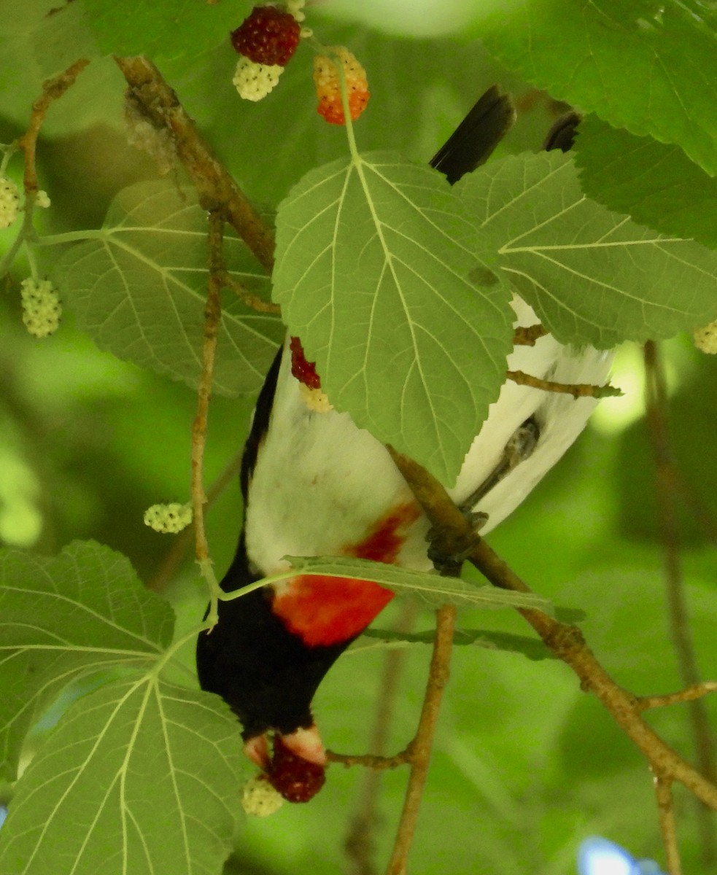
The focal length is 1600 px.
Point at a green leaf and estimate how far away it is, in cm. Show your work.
Position in the image: (394, 302)
Endpoints: (335, 163), (458, 471)
Size in the image = √((458 - 335)² + (471 - 163)²) = 332 px
Real size ≈ 6.9 cm
Distance from the camera = focal length × real size / size in the image = 1600 × 6.9 / 332 = 33.3 cm
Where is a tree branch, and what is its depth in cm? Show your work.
Position in the image: (195, 154)
Endpoints: (123, 57), (272, 266)
Size in the image = √((272 - 123)² + (266 - 57)²) = 257 px
Real size ≈ 6.4 cm
Distance from the camera = focal length × real size / size in the image = 1600 × 6.4 / 257 = 39.8 cm
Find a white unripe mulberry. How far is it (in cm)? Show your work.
Position in the image: (40, 307)
Endpoints: (33, 279), (46, 336)
Size in the image = √((46 - 33)² + (336 - 279)²) = 58 px
Real size ≈ 1.5 cm
Distance from the camera = focal length × real size / size in the image = 1600 × 1.5 / 58 = 41.4 cm
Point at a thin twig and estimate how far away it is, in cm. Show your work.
Position in the image: (205, 405)
Endpoints: (208, 618), (215, 213)
Size in the image = √((215 - 208)² + (618 - 213)²) = 405 px
Real size ≈ 9.7 cm
Distance from the camera = focal length × real size / size in the image = 1600 × 9.7 / 405 = 38.3 cm
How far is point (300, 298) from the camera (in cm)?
33.3
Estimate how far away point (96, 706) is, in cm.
38.4
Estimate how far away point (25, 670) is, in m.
0.41
